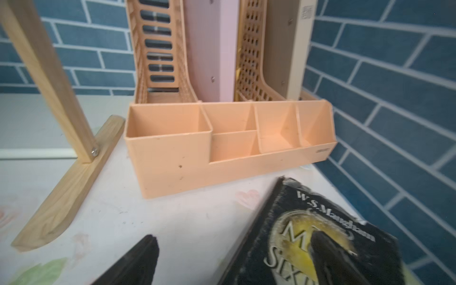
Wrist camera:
> The black book at (303, 242) is the target. How far do I shift sideways and vertically to align (inches)? Reply in plain English.
3.0 in to the right and 2.8 in down in the tool frame.
> What is the distance between the camera and the black book at (303, 242) (inches)? Answer in a sentence.
I'd estimate 6.6 in.
